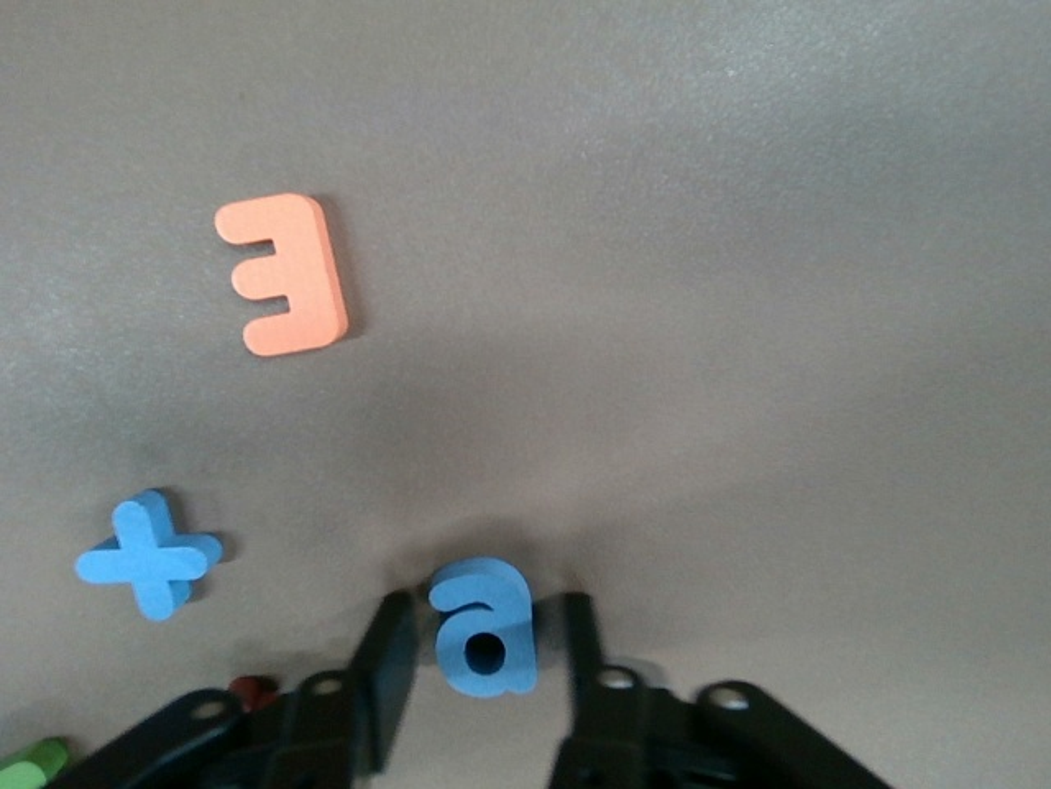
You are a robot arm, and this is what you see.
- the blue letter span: 3.5 cm.
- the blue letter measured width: 2.3 cm.
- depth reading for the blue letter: 15.0 cm.
